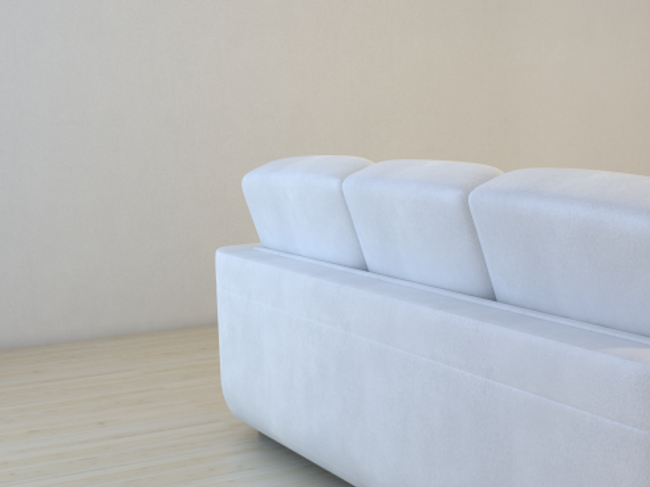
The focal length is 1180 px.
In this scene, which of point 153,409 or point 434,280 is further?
point 153,409

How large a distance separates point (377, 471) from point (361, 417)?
134mm

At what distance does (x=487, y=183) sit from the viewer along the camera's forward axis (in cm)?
241

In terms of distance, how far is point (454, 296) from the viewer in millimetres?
2562

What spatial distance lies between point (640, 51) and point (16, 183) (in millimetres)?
3467

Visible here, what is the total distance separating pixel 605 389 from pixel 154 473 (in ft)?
5.48

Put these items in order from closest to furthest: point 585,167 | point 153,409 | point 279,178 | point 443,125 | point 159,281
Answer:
1. point 279,178
2. point 153,409
3. point 159,281
4. point 443,125
5. point 585,167

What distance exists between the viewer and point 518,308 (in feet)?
7.74

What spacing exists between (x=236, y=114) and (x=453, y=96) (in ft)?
3.87

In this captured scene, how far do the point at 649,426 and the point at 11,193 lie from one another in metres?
3.72

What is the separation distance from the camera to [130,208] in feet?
17.3

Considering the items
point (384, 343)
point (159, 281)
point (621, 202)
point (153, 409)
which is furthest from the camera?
point (159, 281)

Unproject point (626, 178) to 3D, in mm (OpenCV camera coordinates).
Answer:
(550, -119, 2115)

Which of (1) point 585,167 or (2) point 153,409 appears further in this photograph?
(1) point 585,167

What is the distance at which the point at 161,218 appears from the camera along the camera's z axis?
17.6 feet

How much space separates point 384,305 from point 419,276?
0.15 m

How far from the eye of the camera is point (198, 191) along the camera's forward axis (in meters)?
5.42

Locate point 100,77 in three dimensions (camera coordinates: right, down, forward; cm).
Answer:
(-96, -71, 518)

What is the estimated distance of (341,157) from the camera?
3.14m

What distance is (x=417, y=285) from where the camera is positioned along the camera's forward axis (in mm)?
2709

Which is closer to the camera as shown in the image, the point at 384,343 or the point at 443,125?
the point at 384,343

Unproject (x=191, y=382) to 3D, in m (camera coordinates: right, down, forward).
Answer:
(-0.49, 0.51, 4.34)

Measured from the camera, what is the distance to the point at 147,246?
5.34m
